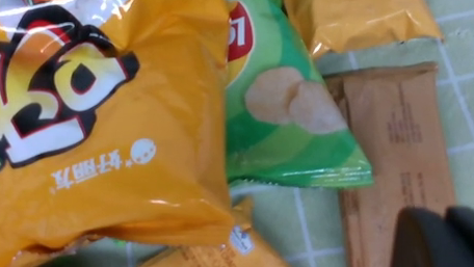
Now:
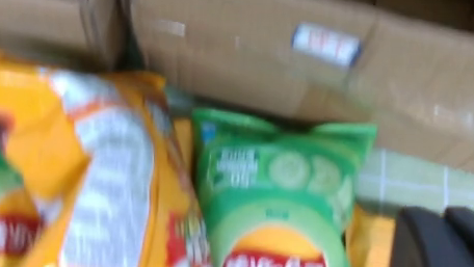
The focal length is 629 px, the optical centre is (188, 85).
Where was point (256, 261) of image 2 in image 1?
hidden
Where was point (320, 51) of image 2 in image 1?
out of view
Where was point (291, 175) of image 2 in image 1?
out of view
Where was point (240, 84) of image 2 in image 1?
out of view
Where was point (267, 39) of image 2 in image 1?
out of view
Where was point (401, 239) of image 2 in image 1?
on the gripper
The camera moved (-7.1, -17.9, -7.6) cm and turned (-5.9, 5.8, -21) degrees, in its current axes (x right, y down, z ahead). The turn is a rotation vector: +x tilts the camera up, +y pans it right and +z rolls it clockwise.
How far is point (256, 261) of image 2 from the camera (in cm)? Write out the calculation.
Match in image 1: hidden, so can't triangulate
Depth ≈ 40.5 cm
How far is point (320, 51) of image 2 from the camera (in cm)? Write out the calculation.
Match in image 1: out of view, so can't triangulate
Depth ≈ 37.7 cm
